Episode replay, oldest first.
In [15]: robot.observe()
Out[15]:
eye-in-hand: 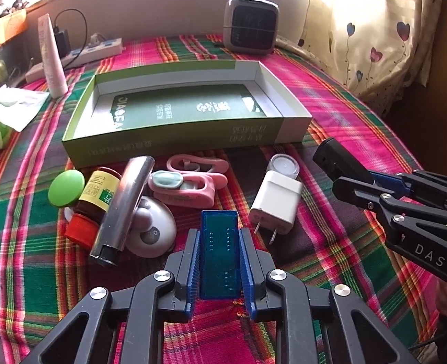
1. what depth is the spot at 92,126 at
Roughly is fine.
Roughly 20 centimetres from the viewpoint.
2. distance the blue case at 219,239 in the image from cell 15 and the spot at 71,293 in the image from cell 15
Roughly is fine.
Estimated: 11 centimetres.
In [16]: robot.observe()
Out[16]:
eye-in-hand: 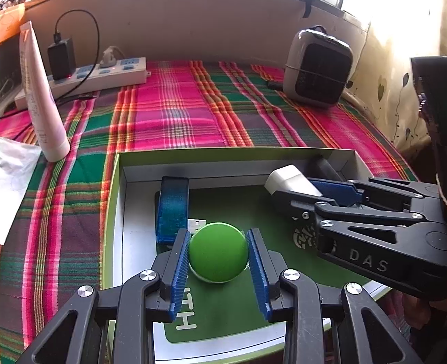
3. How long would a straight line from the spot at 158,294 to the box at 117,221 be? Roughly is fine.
They're about 8 centimetres apart.
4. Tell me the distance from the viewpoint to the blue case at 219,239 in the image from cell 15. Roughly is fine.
Depth: 12 centimetres.
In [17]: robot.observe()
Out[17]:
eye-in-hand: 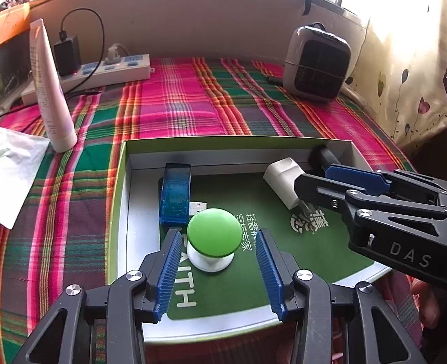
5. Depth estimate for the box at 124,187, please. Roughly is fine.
Around 15 centimetres.
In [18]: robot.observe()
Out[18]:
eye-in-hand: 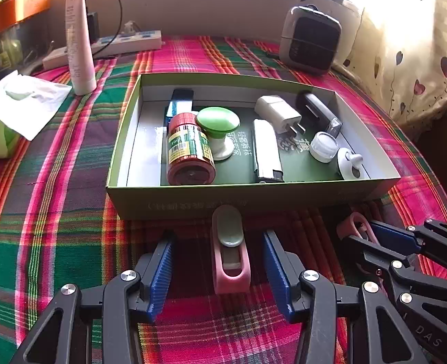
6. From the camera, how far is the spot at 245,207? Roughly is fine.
Close to 13 centimetres.
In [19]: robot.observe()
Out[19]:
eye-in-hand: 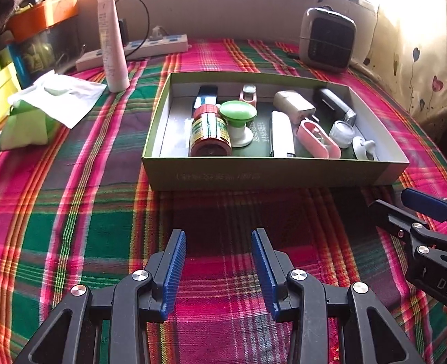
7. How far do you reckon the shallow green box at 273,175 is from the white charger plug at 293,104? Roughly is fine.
I get 11 centimetres.
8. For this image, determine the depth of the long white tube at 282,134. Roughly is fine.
That's 19 centimetres.
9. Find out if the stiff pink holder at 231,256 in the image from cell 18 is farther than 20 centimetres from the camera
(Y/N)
N
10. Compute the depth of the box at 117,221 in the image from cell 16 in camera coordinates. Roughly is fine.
It's about 13 centimetres away.
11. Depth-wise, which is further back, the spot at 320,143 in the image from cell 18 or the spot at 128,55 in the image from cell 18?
I'd go with the spot at 128,55 in the image from cell 18.
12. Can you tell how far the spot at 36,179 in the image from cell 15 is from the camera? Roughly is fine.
Somewhere near 15 centimetres.
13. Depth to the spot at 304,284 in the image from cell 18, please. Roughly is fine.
It's 7 centimetres away.
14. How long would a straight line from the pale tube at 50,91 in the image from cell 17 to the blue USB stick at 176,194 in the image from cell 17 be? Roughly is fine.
My estimate is 16 centimetres.
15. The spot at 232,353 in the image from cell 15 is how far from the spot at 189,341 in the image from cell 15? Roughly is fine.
Looks like 3 centimetres.
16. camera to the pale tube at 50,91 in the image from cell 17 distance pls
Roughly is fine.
Maybe 13 centimetres.
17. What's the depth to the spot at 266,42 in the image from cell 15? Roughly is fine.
Close to 39 centimetres.
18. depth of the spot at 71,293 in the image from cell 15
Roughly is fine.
Approximately 10 centimetres.
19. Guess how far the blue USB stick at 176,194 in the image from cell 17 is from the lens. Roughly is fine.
Maybe 16 centimetres.
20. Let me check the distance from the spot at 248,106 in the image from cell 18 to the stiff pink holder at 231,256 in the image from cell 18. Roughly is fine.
About 17 centimetres.
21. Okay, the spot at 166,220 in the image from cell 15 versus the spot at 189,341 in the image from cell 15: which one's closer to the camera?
The spot at 189,341 in the image from cell 15 is in front.
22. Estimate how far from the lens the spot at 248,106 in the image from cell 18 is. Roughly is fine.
I'd say 23 centimetres.
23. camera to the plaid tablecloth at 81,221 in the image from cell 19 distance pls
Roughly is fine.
14 centimetres.
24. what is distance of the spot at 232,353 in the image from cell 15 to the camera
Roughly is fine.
Approximately 10 centimetres.
